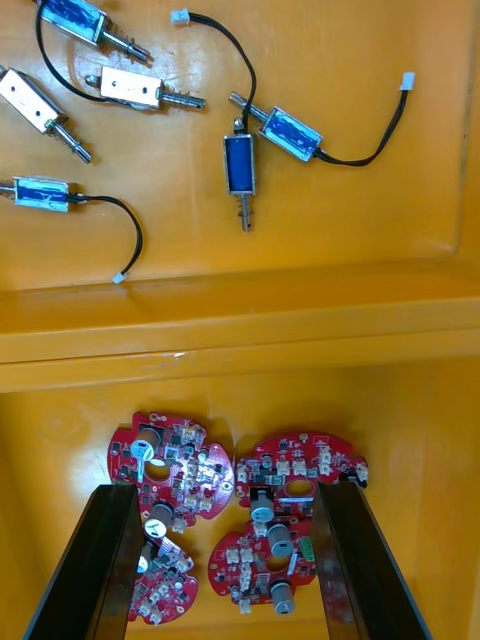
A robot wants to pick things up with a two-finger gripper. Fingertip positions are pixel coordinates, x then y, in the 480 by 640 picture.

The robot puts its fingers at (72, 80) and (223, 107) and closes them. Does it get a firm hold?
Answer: Yes

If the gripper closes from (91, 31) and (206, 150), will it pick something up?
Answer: No

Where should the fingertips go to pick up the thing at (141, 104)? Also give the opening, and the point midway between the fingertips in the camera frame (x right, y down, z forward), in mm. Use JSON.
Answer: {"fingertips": [[141, 122], [147, 65]], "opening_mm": 27, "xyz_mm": [-45, -113, 205]}

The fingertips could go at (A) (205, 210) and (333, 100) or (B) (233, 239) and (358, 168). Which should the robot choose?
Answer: A

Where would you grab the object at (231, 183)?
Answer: [[195, 176], [343, 117]]

